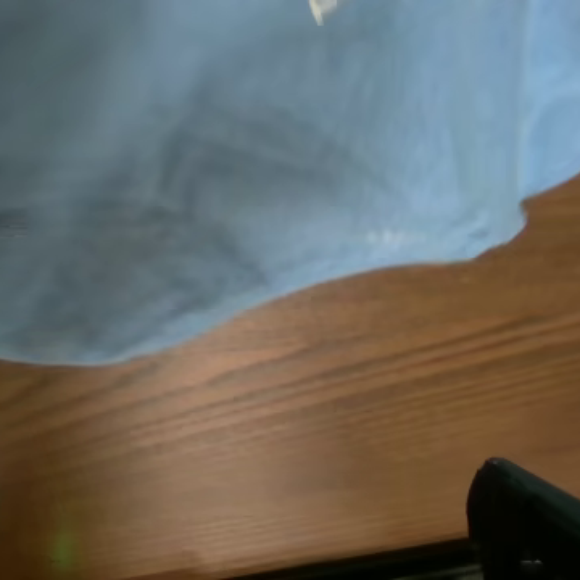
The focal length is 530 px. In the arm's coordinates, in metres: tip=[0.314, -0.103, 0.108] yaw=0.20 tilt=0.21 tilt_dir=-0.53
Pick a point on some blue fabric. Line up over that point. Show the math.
Blue fabric: pixel (34, 178)
Where the gripper would land: (184, 209)
Offset right in the picture ≈ -0.050 m
Offset up in the picture ≈ 0.014 m
Picture right, in the arm's axes = (cos(yaw), sin(yaw)) = (cos(0.20), sin(0.20)) = (0.980, 0.199)
Picture up, in the arm's axes = (-sin(yaw), cos(yaw)) = (-0.199, 0.980)
Move = offset right × picture right + offset up × picture up = -0.050 × (0.980, 0.199) + 0.014 × (-0.199, 0.980) = (-0.052, 0.004) m
Target = tip + move = (0.314, -0.103) + (-0.052, 0.004) = (0.262, -0.099) m
Distance to move = √((-0.052)² + 0.004²) = 0.052 m
Lined up to begin with (within 0.02 m)? 0.052 ≥ 0.02, so no
